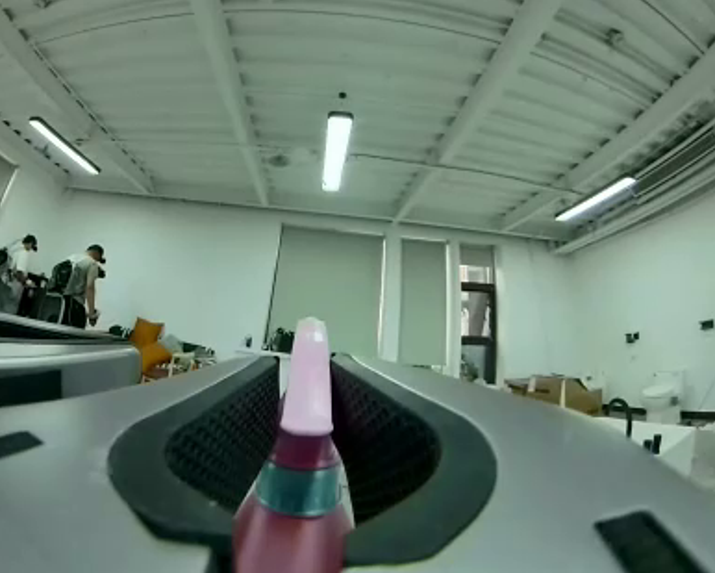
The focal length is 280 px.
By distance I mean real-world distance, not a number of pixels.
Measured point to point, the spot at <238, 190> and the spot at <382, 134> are 2.28 m apart.
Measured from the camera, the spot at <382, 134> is 2.36 m away.
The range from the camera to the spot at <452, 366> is 4.11 m.
